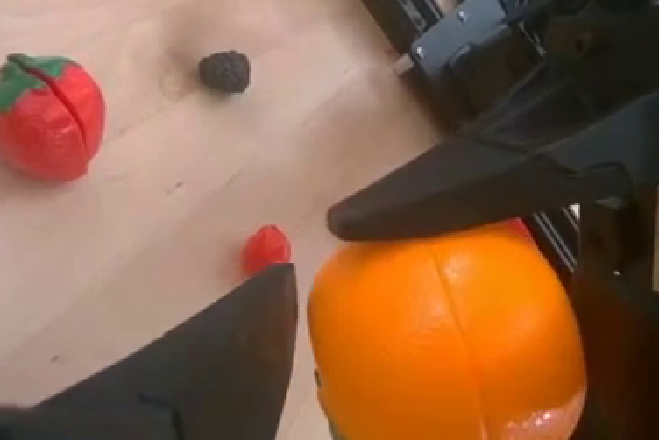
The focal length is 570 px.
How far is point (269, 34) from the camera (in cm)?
36.3
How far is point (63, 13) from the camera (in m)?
0.267
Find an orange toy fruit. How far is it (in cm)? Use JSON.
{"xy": [446, 337], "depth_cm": 9.0}
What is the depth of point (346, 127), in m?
0.388
